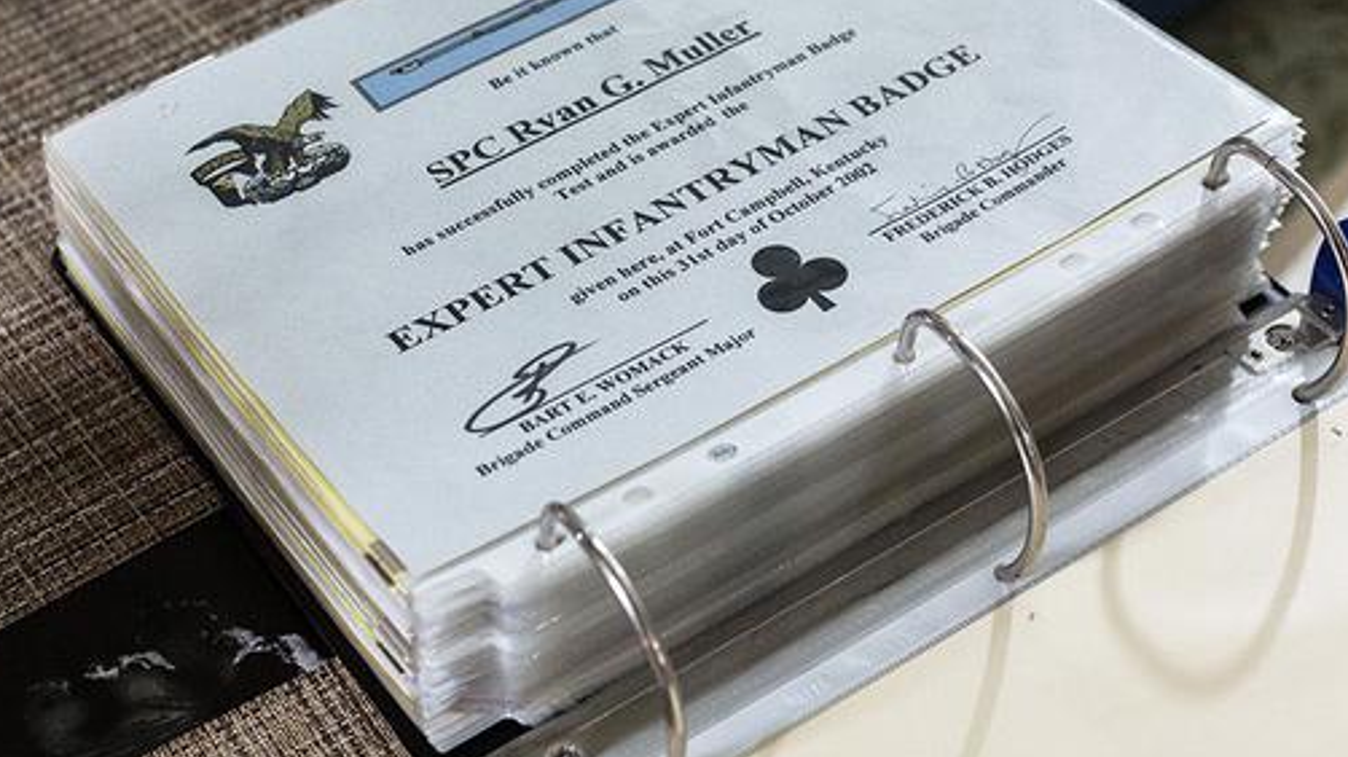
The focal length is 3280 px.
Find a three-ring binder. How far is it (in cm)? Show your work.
Pixel: (1013, 420)
Edges: (635, 637), (1343, 234)
Size in pixels = sqrt((1343 - 635)^2 + (637 - 234)^2) = 815 px
Real size: about 20.5 cm
Distance from the camera = focal length * real size / size in pixels = 3280 * 20.5 / 815 = 82.5 cm
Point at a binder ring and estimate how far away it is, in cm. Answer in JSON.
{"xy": [643, 632], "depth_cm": 80.6}
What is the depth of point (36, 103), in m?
1.046
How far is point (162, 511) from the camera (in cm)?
92.6
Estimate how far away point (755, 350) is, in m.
0.868
